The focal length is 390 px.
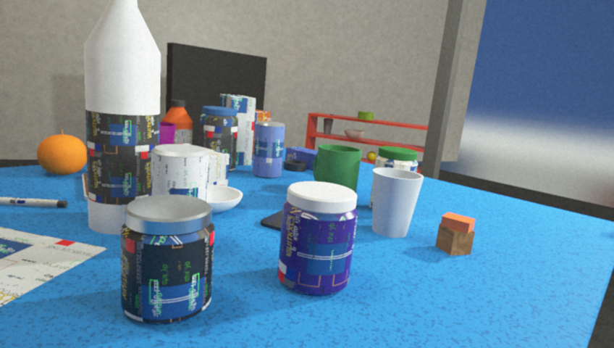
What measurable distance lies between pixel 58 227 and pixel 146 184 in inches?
4.99

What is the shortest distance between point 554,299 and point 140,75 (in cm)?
55.5

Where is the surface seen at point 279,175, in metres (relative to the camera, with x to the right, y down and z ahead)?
(-0.062, 0.004, 0.896)

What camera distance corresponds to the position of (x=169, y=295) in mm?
326

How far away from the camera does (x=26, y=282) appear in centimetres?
38.0

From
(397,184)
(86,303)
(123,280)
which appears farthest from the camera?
(397,184)

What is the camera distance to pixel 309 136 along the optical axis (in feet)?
8.857

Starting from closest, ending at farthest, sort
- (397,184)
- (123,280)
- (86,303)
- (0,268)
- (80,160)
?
(123,280)
(86,303)
(0,268)
(397,184)
(80,160)

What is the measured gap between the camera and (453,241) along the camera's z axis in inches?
21.43

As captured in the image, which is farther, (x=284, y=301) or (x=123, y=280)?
(x=284, y=301)

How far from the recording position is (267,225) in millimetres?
581

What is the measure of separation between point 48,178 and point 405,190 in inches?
24.89

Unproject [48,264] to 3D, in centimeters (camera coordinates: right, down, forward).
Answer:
(-27.5, 9.6, 41.7)

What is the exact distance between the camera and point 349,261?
1.360 feet

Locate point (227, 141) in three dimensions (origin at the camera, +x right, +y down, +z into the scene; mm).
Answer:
(-176, -72, 873)

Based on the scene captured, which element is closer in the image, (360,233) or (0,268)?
(0,268)

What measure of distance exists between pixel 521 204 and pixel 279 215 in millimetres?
585

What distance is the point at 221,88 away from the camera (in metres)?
2.709

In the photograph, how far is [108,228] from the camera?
1.660ft

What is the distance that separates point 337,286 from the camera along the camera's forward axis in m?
0.408

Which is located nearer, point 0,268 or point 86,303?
point 86,303

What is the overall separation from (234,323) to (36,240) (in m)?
0.290

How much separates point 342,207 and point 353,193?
3.4cm
